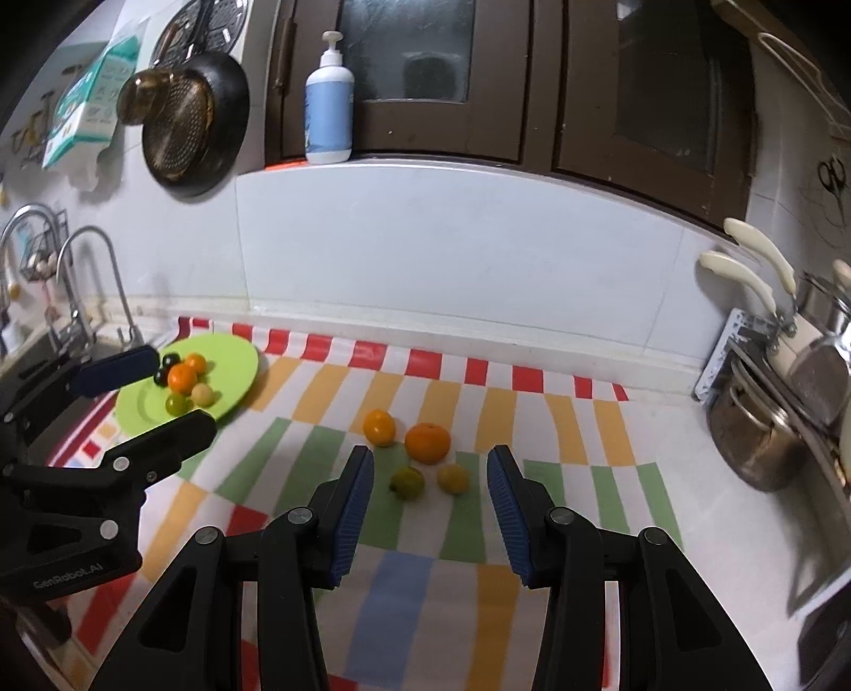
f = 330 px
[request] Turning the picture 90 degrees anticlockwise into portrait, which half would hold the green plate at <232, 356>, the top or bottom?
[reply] Bottom.
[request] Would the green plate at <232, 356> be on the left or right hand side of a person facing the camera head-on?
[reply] Right.
